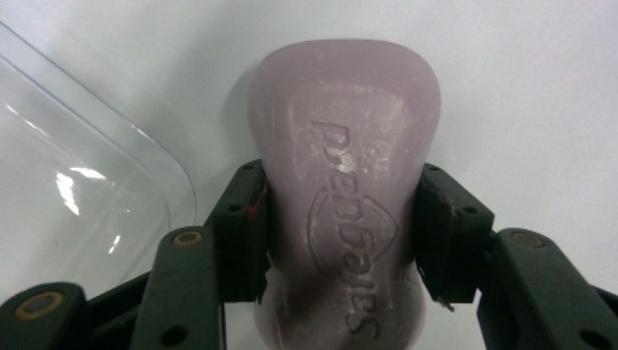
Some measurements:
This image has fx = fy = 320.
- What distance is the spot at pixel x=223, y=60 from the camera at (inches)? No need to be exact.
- approx. 4 inches
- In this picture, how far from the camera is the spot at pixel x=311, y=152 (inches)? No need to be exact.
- approx. 3 inches
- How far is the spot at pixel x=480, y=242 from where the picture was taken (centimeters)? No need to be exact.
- approx. 7 centimeters
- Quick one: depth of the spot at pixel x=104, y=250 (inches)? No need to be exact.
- approx. 5 inches
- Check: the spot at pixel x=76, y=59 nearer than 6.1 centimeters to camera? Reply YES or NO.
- NO
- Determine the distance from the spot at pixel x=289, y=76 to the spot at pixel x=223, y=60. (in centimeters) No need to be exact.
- approx. 4 centimeters
